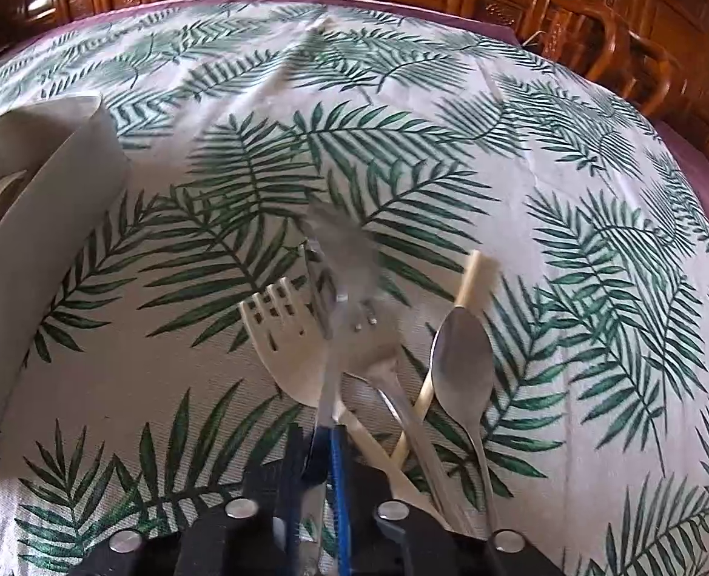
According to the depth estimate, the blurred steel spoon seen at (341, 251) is 16.7 cm from the camera.
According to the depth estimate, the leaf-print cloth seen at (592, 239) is 20.5 cm from the camera.
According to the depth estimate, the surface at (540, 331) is 16.3 cm from the camera.
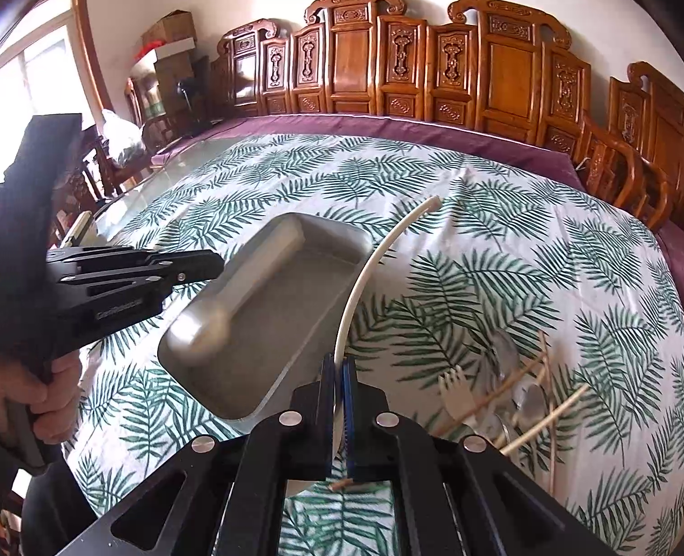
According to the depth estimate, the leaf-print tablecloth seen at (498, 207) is 36.8 cm from the camera.
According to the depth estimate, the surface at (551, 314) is 23.7 cm from the camera.
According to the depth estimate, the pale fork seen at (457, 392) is 20.2 cm from the camera.
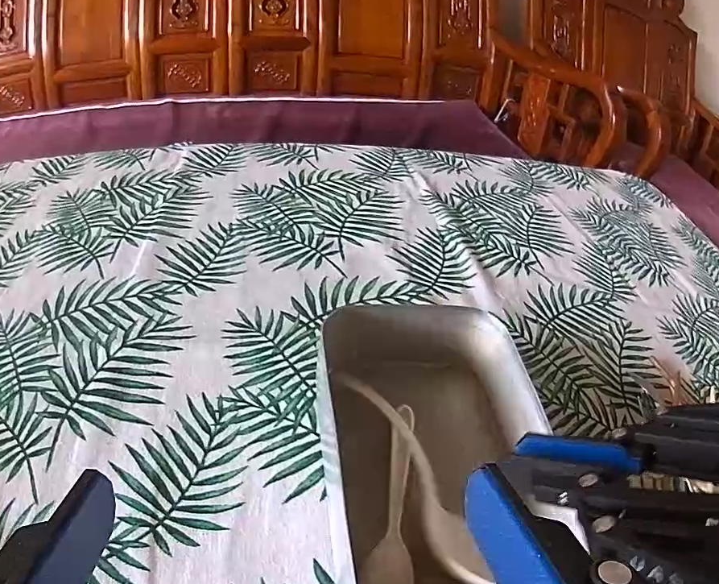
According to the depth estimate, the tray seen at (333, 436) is 23.0 cm from the camera.
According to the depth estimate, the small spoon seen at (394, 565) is 21.9 cm from the camera.
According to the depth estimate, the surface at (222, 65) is 111.0 cm from the camera.
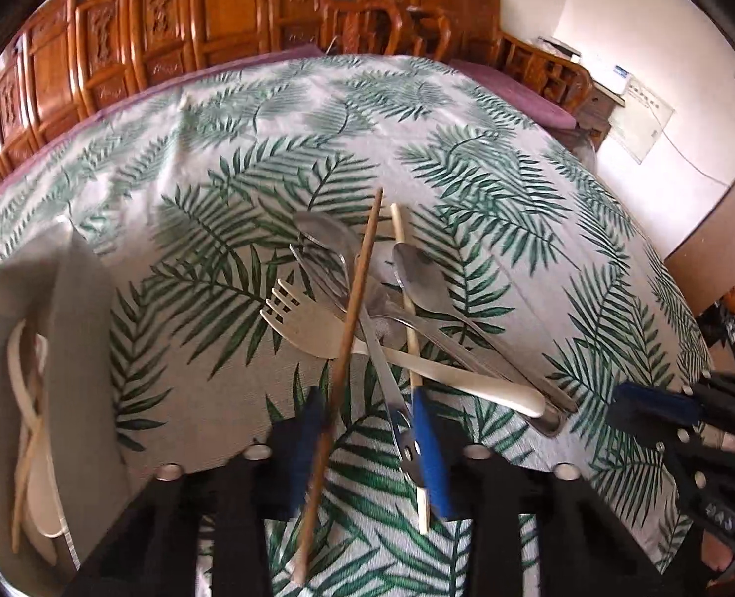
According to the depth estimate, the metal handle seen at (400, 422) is 13.0 cm from the camera.
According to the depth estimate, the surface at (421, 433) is 9.3 cm from the camera.
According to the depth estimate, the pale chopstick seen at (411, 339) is 15.1 cm from the camera.
